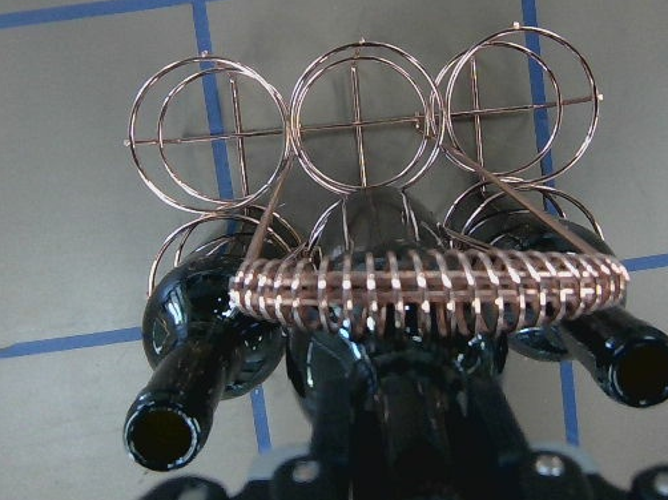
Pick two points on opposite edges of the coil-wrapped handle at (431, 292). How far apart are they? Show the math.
True span ≈ 9.3 cm
Edges: (230, 296), (626, 290)
Span in the image = √((626 − 230)² + (296 − 290)²) = 396 px
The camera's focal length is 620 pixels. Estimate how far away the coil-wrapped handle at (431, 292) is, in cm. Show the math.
Distance from the camera = focal length × true span / span in the image = 620 × 9.3 / 396 = 14.6 cm
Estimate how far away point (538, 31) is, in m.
0.436
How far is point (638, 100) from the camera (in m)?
0.456
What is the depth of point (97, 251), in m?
0.453
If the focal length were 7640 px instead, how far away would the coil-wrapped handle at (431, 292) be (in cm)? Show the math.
Distance from the camera = focal length × true span / span in the image = 7640 × 9.3 / 396 = 179.4 cm
